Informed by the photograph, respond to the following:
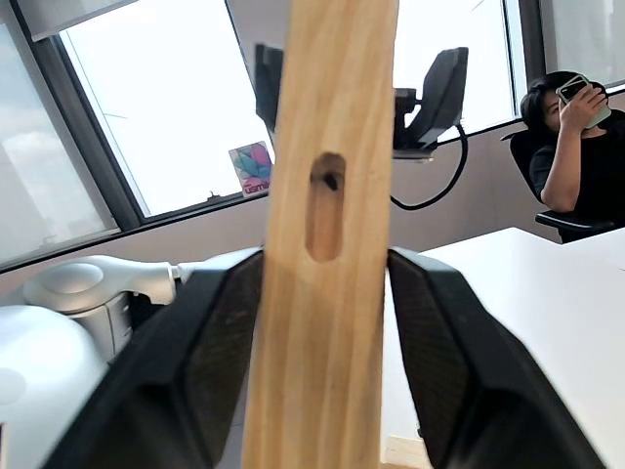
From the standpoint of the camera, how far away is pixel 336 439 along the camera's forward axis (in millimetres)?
90

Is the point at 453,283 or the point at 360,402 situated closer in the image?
the point at 453,283

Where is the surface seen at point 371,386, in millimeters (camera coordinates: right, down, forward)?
(17, 42, 91)

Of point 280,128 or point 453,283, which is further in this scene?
point 280,128

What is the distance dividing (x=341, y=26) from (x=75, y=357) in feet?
0.80

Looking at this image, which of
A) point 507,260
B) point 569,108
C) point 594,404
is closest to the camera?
point 594,404

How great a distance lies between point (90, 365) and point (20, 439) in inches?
2.51

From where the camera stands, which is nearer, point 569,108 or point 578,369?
point 578,369

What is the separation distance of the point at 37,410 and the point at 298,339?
0.17m

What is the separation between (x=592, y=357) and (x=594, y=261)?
30.6cm

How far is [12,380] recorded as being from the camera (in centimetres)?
15.5

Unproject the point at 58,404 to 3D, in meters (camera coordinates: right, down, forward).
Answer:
(-0.147, 0.088, 0.166)

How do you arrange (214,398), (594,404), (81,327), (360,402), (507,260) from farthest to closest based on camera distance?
1. (507,260)
2. (594,404)
3. (81,327)
4. (360,402)
5. (214,398)

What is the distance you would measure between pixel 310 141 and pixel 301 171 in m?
0.01

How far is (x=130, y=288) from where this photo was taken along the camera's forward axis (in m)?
0.28

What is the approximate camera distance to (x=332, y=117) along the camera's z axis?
3.83 inches

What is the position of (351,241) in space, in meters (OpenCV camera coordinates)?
(0.011, -0.002, 0.093)

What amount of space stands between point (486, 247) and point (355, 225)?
32.11 inches

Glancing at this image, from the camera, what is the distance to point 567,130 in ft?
3.37

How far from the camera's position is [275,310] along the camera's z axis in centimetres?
9.2

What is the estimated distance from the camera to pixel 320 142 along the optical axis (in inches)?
3.82

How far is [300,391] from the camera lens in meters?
0.09

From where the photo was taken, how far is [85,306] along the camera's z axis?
249 millimetres
